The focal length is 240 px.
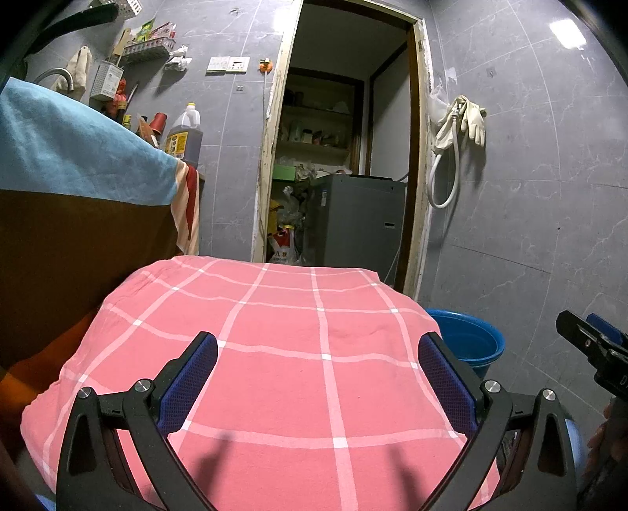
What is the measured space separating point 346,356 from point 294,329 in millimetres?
68

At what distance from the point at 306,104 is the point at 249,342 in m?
2.38

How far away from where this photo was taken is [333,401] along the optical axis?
16.8 cm

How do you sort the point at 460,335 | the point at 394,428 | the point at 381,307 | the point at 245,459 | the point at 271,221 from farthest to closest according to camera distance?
the point at 271,221 → the point at 460,335 → the point at 381,307 → the point at 394,428 → the point at 245,459

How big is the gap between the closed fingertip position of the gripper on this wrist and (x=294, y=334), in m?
0.13

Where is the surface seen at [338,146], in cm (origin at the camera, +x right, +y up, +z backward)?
(22.7, 112.9, -210.1)

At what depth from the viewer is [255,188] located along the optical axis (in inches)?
33.60

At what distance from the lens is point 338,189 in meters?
1.27

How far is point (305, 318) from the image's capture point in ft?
0.95

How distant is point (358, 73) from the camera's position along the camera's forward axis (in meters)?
1.82

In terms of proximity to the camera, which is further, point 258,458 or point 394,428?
point 394,428

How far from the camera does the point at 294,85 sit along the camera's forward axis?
1.88 metres

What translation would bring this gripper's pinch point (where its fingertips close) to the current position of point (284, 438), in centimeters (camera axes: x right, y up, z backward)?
(-2.0, -7.8, 0.3)

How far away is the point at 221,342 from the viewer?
22.0 centimetres

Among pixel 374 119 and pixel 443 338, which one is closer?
pixel 443 338

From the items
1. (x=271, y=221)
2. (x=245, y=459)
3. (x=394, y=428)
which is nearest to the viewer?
(x=245, y=459)

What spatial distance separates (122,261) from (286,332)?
0.32 meters

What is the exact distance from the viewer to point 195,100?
0.70m

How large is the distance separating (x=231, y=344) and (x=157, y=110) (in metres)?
1.01

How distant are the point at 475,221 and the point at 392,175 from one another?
2.955 ft

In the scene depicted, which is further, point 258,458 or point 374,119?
point 374,119

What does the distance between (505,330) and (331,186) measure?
3.568 feet

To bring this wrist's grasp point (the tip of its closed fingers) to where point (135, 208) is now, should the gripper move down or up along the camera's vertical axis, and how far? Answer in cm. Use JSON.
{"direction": "up", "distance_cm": 13.4}

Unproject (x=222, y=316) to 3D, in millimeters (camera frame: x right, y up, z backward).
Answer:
(-108, -60, -263)

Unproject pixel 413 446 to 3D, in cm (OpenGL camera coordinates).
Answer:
(6.7, -12.4, -12.0)

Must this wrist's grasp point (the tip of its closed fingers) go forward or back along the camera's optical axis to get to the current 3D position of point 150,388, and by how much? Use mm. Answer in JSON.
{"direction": "back", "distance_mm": 69}

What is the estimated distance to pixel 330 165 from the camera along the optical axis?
7.047 ft
